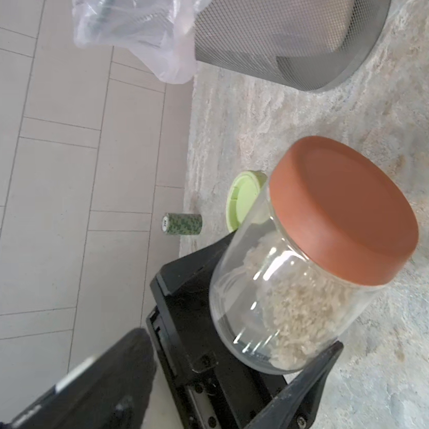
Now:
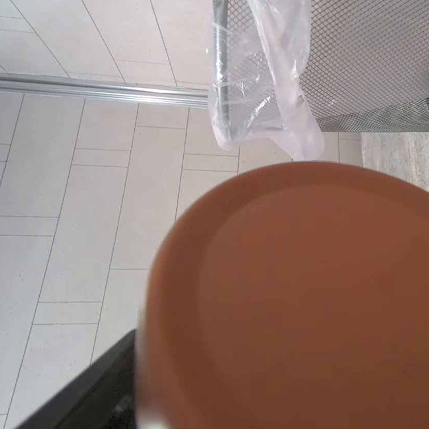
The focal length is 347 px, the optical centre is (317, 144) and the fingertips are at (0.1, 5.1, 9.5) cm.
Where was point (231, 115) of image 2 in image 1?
[108, 19]
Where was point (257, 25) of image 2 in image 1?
out of view
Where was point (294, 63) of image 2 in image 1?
out of view
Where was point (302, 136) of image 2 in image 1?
[182, 62]
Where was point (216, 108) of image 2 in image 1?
[95, 7]
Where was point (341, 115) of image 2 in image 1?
[208, 48]
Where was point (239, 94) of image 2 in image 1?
[129, 4]
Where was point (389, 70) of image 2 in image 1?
[256, 22]
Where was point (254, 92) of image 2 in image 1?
[145, 6]
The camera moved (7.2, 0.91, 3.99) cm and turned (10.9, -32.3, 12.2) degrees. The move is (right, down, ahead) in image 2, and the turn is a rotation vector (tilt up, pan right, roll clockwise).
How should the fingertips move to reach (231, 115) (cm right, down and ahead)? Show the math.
Match in image 1: (108, 19)
Lens distortion: small
Without the rotation = (108, 19) rotated by (-10.9, 32.3, -12.2) degrees = (316, 123)
Shift in x = 316 - 231 = 85 px
Pixels from centre = 316 - 317 = -1 px
Depth = (focal length * move right - pixels from centre * move ahead) / shift = (347 * 7.2 - (-1) * 3.99) / 85 = (2498.4 - (-3.99)) / 85 = 2502.39 / 85 = 29.4 cm
Right of the camera ≈ -7.3 cm
Down from the camera ≈ -2.3 cm
From the fingertips = (right, down, depth) - fingertips = (-7.3, -2.3, 29.4) - (0.1, 5.1, 9.5) = (-7.4, -7.4, 19.9) cm
Between the fingers? no
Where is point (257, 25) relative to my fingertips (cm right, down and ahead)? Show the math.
Match in image 1: out of view, so can't triangulate
Estimated depth ≈ 24.3 cm
Right of the camera ≈ -4.2 cm
Down from the camera ≈ -7.8 cm
From the fingertips = (right, down, depth) - fingertips = (-4.2, -7.8, 24.3) - (0.1, 5.1, 9.5) = (-4.3, -12.9, 14.8) cm
Between the fingers? no
